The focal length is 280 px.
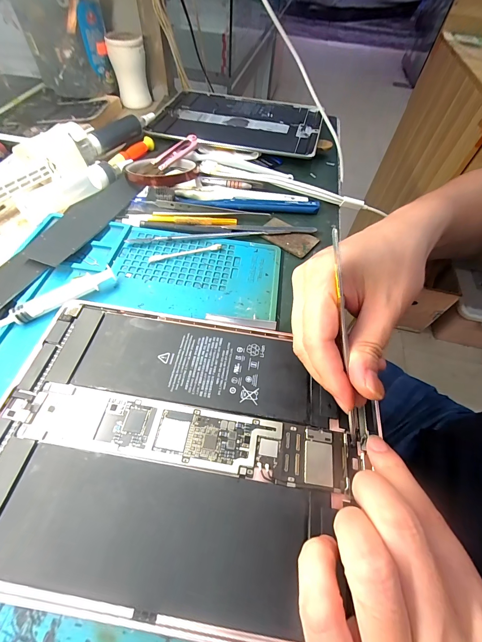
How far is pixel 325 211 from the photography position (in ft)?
1.07

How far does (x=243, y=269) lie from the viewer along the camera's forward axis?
0.880 ft

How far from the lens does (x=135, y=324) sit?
0.22m

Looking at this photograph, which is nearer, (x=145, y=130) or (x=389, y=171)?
(x=145, y=130)

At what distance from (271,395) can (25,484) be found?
0.16m

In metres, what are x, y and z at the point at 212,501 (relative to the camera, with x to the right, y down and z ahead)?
(-0.017, 0.105, 0.160)

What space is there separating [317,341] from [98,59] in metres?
0.54

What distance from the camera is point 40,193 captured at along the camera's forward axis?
30.4 centimetres

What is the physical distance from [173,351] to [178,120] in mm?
399

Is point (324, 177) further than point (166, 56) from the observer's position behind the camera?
No

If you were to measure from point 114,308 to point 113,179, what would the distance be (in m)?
0.19

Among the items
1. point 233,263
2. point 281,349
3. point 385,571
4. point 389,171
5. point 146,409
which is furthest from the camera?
point 389,171

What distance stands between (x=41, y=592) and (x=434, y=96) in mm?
1124

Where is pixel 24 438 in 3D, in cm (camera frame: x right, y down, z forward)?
(-13.5, 7.4, 17.3)

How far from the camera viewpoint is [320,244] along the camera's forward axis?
295mm

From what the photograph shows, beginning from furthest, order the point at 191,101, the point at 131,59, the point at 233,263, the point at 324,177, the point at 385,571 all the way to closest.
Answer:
1. the point at 191,101
2. the point at 131,59
3. the point at 324,177
4. the point at 233,263
5. the point at 385,571

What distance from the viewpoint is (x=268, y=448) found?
6.97 inches

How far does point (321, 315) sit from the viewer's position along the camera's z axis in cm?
16.2

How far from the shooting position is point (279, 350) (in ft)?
0.71

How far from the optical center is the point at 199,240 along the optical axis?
0.28 m

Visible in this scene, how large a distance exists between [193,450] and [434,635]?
0.422ft

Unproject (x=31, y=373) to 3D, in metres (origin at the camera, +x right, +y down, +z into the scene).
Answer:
(-0.147, 0.037, 0.194)

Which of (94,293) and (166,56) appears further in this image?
(166,56)
